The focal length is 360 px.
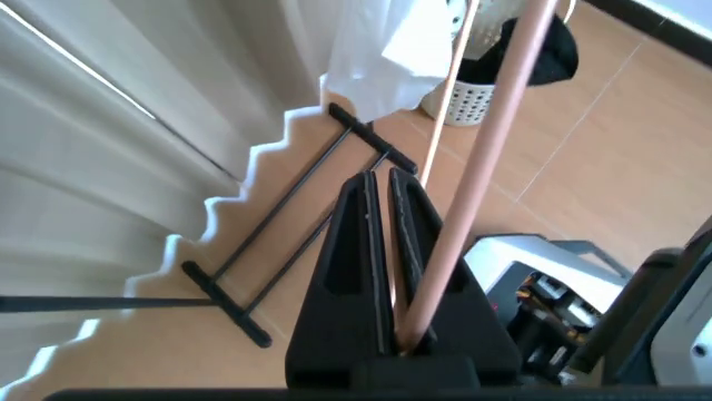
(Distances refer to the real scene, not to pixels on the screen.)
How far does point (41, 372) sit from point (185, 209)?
765 millimetres

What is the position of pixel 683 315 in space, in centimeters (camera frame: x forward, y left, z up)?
(26.7, -24.4, -8.6)

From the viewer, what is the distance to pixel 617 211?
1.162m

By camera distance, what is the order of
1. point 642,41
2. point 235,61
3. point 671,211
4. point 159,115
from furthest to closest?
point 642,41
point 671,211
point 235,61
point 159,115

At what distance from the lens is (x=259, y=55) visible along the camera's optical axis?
1.035 metres

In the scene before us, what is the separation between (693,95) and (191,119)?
1618mm

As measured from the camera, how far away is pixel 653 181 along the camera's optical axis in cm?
117.6

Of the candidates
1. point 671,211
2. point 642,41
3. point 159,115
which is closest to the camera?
point 159,115

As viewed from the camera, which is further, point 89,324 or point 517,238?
point 89,324

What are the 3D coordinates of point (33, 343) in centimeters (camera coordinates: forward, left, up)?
(108.8, 95.9, -43.2)

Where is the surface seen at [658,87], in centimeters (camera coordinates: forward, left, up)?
(126.8, -106.8, 39.4)

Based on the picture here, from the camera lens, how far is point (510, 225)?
1186 mm

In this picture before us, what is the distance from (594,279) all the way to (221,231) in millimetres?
1129

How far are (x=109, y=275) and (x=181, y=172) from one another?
0.402m

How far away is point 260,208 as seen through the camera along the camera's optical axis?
4.262ft

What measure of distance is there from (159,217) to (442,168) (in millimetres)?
901

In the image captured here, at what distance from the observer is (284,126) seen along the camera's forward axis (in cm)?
132.7

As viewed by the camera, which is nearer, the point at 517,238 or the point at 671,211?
the point at 517,238

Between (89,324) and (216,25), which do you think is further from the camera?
(89,324)

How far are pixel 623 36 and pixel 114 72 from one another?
1.629 m

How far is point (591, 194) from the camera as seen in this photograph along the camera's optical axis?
1187mm

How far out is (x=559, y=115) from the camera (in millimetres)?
1276

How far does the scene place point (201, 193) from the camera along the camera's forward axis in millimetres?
1207
